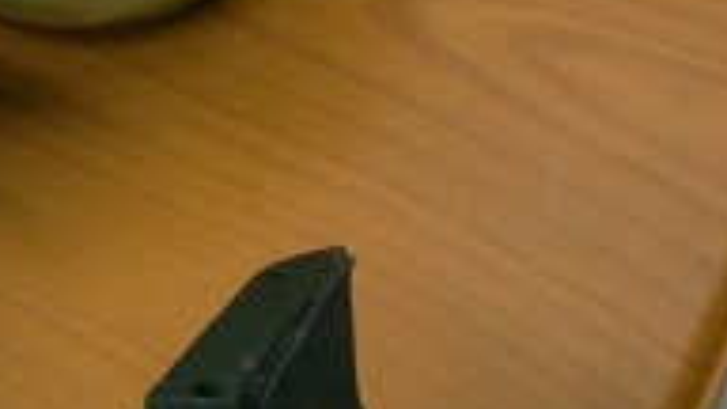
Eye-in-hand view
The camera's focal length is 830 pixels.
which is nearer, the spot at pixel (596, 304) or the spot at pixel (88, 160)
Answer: spot at pixel (596, 304)
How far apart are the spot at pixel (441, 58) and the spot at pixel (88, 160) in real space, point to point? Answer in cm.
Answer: 8.5
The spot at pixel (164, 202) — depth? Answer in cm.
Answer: 19.4
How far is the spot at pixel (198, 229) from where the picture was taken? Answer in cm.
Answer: 18.7
